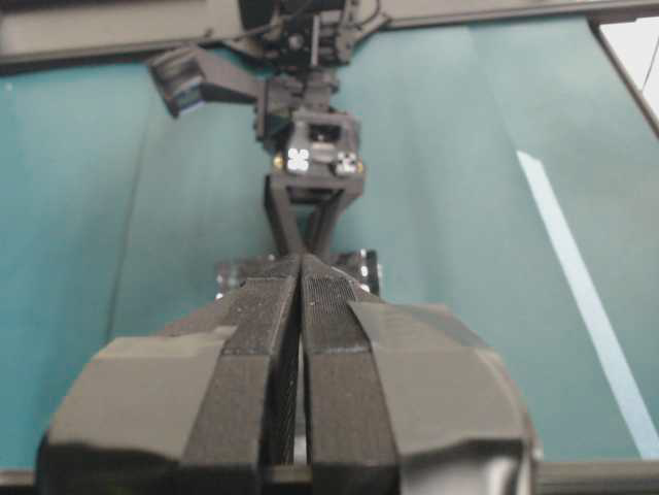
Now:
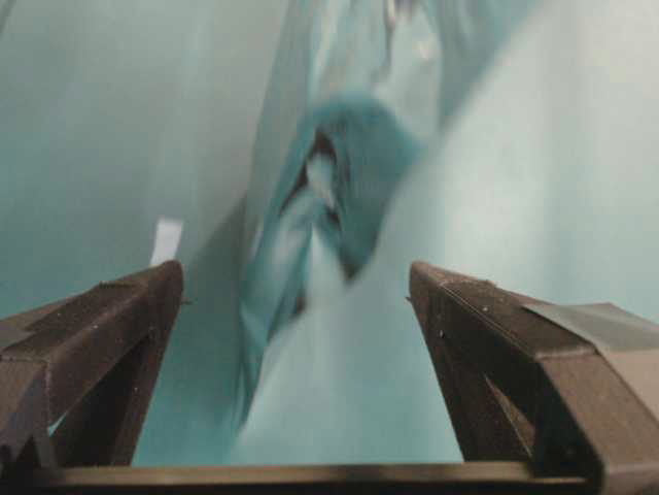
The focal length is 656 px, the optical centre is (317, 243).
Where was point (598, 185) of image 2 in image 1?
[444, 282]
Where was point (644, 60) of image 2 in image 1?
[463, 212]
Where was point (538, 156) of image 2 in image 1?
[410, 276]
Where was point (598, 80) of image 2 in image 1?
[439, 229]
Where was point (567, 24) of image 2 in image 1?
[419, 204]
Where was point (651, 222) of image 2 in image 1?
[474, 294]
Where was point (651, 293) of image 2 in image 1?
[477, 328]
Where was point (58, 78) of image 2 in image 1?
[168, 299]
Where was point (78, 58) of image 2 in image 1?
[175, 287]
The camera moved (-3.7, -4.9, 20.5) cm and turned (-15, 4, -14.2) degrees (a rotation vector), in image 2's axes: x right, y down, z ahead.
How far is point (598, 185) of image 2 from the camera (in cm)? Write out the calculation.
In image 1: (444, 282)
Lens distortion: small
With the camera's turn undone = (444, 282) rotated by (15, -4, 14.2) degrees = (406, 135)
Parallax in x = 406 - 598 = -192 px
Pixels from centre = 406 - 317 = 89 px
Depth = (focal length × move right - pixels from centre × move ahead) / parallax = (656 × (-3.7) - 89 × 20.5) / (-192) = (-2427.2 - 1824.5) / (-192) = -4251.7 / (-192) = 22.1 cm
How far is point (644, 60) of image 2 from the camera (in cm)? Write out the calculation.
In image 1: (463, 212)
Lens distortion: small
With the camera's turn undone = (463, 212) rotated by (15, -4, 14.2) degrees = (446, 70)
Parallax in x = 446 - 644 = -198 px
Pixels from centre = 446 - 317 = 129 px
Depth = (focal length × move right - pixels from centre × move ahead) / parallax = (656 × (-3.7) - 129 × 20.5) / (-198) = (-2427.2 - 2644.5) / (-198) = -5071.7 / (-198) = 25.6 cm
